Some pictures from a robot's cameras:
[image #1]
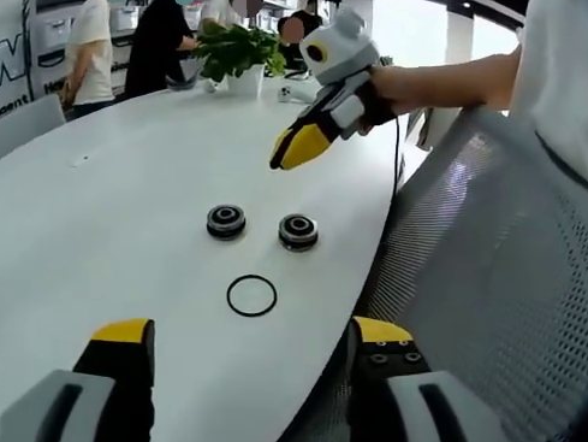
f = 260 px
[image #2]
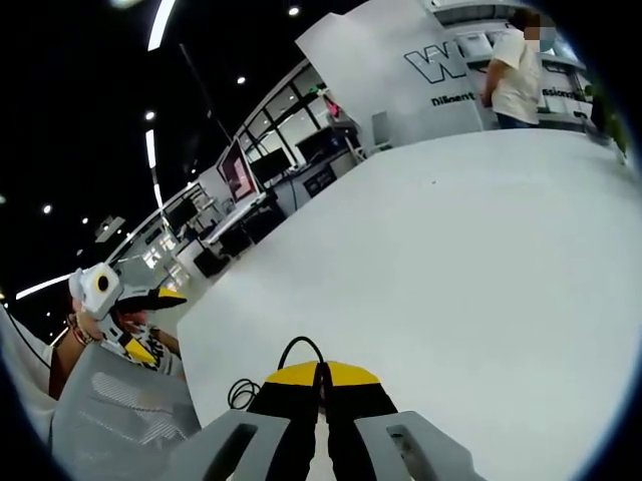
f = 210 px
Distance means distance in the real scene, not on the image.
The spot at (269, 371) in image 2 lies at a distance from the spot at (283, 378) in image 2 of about 6.3 inches.
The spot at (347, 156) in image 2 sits 89.6 inches from the camera.
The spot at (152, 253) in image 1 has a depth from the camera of 9.4 inches.
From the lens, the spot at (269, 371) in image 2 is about 8.4 inches away.
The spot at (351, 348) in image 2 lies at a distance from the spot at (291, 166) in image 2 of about 116.0 inches.
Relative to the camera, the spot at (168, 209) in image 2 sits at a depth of 167.0 inches.
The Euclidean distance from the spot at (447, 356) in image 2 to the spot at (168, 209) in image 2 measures 232.2 inches.
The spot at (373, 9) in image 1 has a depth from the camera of 147.4 inches.
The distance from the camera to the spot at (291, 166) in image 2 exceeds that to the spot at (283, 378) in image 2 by 105.3 inches.
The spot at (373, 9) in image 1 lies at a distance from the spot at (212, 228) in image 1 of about 231.6 inches.
